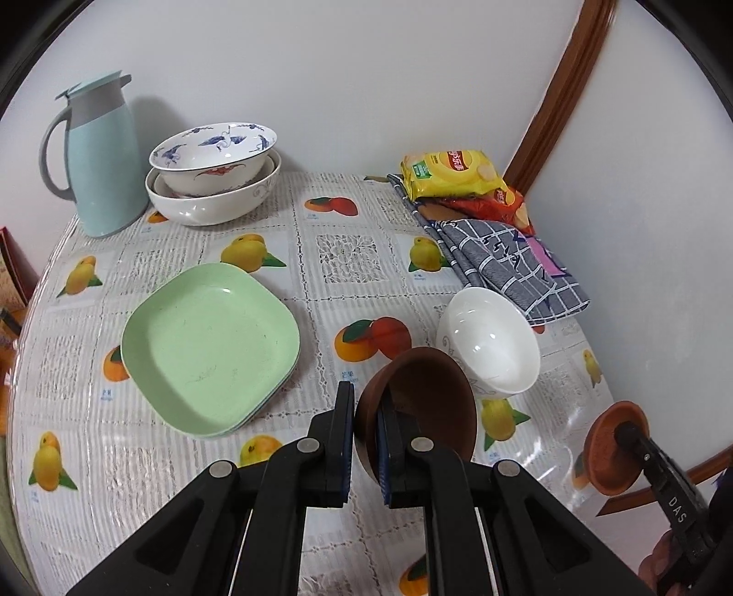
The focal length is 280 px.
Prompt: Depth-wise, which is further back, the dark brown bowl at (425,394) or the fruit-print tablecloth at (344,247)?
Response: the fruit-print tablecloth

Prompt: Measure the white bowl at (490,339) to the spot at pixel (193,450), straight line. No need to be exact.
Response: about 326 millimetres

Prompt: From this vantage point, how far off is the white bowl at (490,339)? No need to be exact.
Response: about 306 millimetres

Prompt: The spot at pixel (453,398) or the spot at pixel (486,361): which one is nearer the camera?
Response: the spot at pixel (453,398)

Prompt: Tell me which of the spot at pixel (193,450) and the spot at pixel (333,262) sits nearer to the lens.
Response: the spot at pixel (193,450)

